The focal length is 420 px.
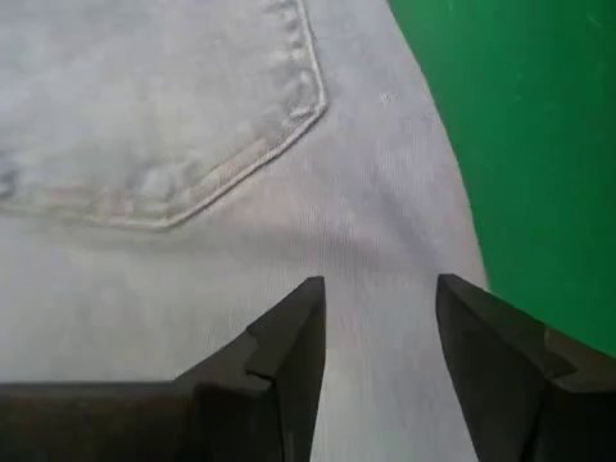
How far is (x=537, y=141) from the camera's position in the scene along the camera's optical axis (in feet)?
0.530

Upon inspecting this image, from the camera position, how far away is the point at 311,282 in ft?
0.328

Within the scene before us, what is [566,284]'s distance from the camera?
0.157 metres

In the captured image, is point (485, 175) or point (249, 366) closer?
point (249, 366)

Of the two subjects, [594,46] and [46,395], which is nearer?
[46,395]

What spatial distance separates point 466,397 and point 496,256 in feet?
0.279

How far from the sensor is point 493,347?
0.071m

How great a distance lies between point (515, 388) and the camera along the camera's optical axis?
0.065 meters

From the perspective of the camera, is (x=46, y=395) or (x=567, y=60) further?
(x=567, y=60)

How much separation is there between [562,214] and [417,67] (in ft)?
0.271

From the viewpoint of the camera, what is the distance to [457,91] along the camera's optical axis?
162 millimetres

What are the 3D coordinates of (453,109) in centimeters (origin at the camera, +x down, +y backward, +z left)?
(-4.8, -16.1, -5.8)

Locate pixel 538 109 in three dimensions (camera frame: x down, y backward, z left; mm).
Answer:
(-50, -164, -95)

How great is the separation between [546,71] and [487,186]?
5.8 cm

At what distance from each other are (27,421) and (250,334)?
0.039m

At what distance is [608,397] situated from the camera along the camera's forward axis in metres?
0.045

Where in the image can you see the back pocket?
(148, 116)

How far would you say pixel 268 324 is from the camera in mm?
76
